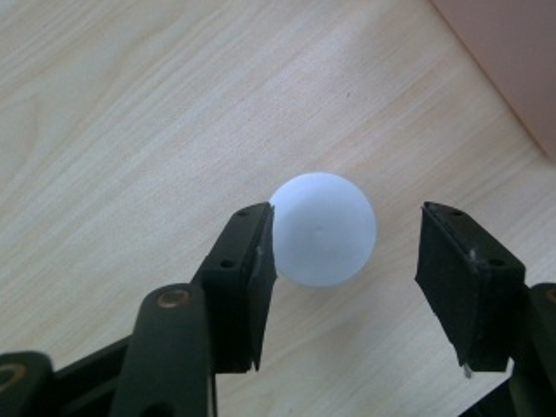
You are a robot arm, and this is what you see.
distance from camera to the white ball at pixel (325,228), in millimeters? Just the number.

128

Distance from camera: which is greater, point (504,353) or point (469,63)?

point (469,63)

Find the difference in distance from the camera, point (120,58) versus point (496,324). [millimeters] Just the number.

114

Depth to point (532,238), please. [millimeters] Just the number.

174

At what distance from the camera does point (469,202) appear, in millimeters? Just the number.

175

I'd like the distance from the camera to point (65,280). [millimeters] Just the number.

193

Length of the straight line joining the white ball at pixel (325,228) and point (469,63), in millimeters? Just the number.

116

